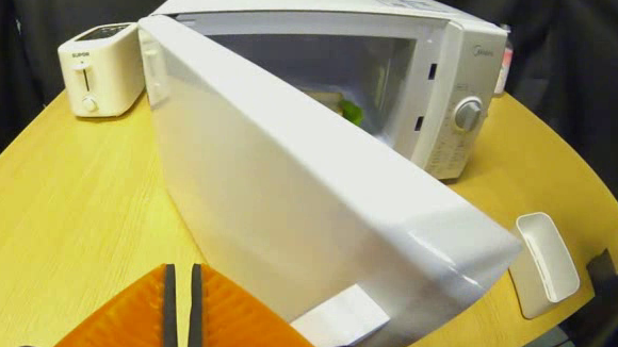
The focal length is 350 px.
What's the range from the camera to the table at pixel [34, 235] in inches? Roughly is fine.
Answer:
around 11 in
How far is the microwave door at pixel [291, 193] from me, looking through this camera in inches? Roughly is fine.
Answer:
around 6 in
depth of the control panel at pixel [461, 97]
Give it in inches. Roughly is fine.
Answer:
around 14 in
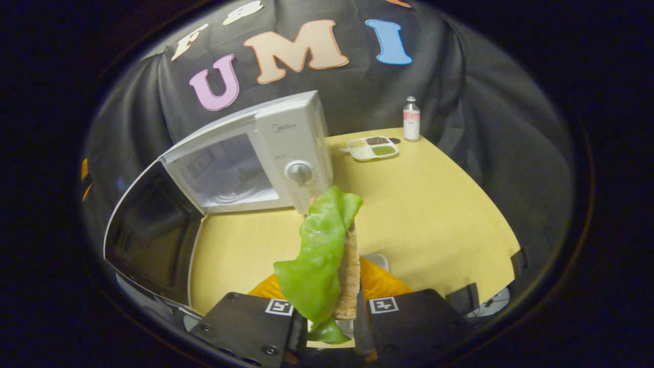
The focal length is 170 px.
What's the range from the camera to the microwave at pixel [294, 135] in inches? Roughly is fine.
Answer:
around 9 in
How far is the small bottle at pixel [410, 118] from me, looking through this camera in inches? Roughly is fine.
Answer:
around 18 in
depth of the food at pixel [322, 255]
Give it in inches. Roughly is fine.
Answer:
around 3 in
